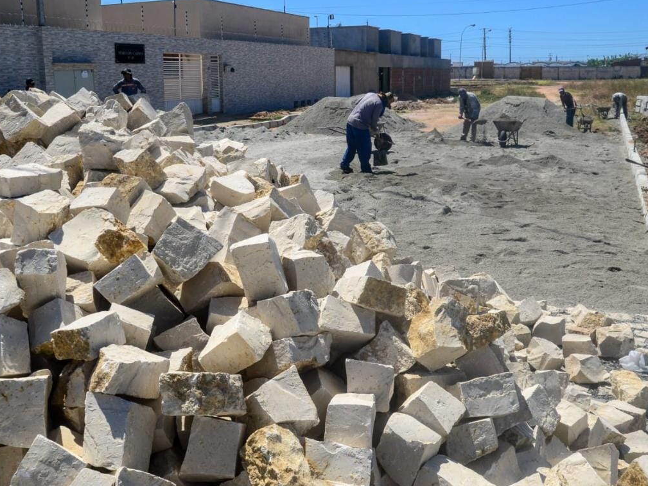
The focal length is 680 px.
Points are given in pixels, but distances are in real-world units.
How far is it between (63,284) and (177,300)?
549 mm

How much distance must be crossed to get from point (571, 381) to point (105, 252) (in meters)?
3.21

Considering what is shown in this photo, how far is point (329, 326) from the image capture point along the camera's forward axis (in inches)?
123

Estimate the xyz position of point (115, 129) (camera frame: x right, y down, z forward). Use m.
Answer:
(-1.71, -0.94, 5.65)

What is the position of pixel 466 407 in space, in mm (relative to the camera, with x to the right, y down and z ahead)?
(643, 740, 3053)

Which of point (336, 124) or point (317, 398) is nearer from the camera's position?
point (317, 398)

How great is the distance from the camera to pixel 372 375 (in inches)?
118

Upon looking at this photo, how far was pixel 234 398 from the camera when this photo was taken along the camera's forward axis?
103 inches

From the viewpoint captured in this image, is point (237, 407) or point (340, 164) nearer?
point (237, 407)

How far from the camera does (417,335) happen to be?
127 inches

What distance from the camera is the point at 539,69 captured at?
6832 cm

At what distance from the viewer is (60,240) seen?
3540mm

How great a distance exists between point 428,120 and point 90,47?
13216mm

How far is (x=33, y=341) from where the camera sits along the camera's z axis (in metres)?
2.95

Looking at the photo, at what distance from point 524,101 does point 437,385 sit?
67.3ft

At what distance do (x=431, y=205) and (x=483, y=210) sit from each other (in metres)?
0.79

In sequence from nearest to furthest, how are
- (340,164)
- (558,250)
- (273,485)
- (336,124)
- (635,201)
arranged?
(273,485)
(558,250)
(635,201)
(340,164)
(336,124)

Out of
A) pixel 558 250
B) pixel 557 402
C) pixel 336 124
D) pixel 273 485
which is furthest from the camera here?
pixel 336 124

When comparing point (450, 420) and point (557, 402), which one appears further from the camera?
point (557, 402)

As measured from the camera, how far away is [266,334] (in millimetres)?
2945

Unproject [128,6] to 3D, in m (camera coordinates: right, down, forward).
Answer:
(-9.38, -11.40, 32.88)

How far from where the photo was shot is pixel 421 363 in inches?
127

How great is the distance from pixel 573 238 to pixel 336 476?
22.3ft
